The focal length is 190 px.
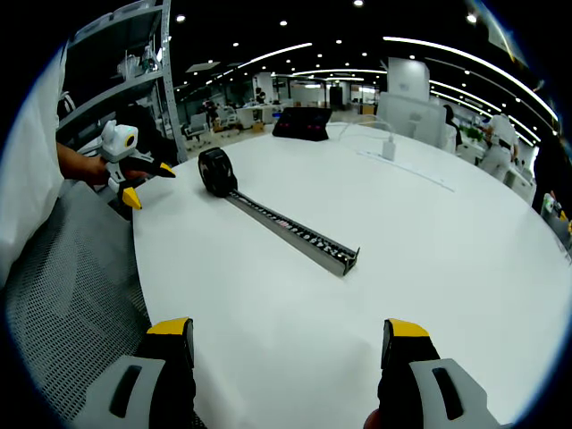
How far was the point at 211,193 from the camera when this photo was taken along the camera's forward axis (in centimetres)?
35.7

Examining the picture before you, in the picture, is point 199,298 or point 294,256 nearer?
point 199,298

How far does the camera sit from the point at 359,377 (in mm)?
98

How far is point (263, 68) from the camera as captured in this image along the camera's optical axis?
4.37 metres

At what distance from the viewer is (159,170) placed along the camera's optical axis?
32.0 cm

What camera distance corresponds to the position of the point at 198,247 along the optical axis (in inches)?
9.15

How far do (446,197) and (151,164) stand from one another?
1.975 ft

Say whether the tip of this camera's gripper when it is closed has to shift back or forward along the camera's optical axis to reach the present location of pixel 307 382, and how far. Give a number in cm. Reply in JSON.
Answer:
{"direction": "back", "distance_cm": 2.5}

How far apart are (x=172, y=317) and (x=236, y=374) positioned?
0.292 feet

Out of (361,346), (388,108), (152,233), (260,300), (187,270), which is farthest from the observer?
(388,108)

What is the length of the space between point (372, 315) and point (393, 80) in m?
4.22

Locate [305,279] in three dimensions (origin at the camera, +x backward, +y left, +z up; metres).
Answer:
(-0.177, -0.016, -0.050)

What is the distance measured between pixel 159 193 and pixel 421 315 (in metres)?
0.56

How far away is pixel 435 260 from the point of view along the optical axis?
16.8 cm

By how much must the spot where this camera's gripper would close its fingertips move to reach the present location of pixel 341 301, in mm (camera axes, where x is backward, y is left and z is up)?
(-26, -43, -3)

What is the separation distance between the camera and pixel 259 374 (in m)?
0.11

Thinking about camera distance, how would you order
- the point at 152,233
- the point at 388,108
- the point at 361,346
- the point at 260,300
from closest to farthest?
the point at 361,346, the point at 260,300, the point at 152,233, the point at 388,108

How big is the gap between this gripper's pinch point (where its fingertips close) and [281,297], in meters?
0.04

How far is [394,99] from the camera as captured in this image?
838 millimetres

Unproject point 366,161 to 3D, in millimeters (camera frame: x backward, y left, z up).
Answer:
(-426, -197, 165)

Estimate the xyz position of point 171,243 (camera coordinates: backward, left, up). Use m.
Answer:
(-0.245, 0.175, -0.025)

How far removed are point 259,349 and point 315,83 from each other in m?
6.49

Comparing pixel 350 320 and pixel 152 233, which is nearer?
pixel 350 320

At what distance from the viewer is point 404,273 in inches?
6.46

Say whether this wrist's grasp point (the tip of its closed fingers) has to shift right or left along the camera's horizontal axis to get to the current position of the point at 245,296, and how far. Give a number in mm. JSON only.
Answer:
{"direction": "left", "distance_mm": 44}

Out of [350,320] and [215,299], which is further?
[215,299]

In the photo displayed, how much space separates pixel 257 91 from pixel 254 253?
6165mm
